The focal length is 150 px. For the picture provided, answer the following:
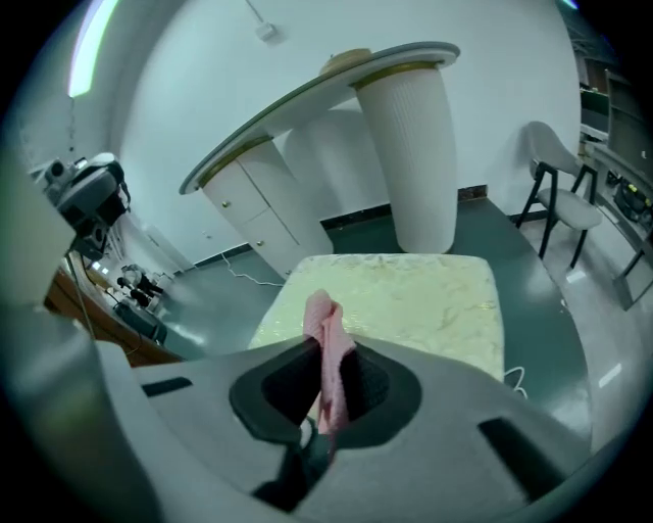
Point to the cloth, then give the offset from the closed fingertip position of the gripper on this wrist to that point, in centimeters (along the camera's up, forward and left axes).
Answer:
[324, 332], offset (0.1, -0.6, -0.5)

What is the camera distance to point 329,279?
0.26 metres

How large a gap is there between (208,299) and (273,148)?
64.54 inches

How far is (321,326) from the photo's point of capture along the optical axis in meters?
0.10

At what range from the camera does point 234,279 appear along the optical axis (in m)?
1.39

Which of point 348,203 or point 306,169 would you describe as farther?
point 348,203

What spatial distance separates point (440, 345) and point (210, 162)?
68.8 cm

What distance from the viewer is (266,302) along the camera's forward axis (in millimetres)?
962

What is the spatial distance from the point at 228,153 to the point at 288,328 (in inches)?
23.01

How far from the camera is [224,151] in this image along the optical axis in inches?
14.79

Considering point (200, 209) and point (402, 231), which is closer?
point (402, 231)

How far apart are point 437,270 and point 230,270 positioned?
1879mm

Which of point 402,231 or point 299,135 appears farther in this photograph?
point 299,135

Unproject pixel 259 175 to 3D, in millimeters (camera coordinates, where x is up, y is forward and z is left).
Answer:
(319, 529, 264)

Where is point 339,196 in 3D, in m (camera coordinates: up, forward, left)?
(0.419, 1.022, -0.081)

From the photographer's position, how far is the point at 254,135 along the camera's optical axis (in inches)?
16.43

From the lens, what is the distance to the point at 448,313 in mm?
136

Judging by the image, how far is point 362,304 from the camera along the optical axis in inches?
7.67
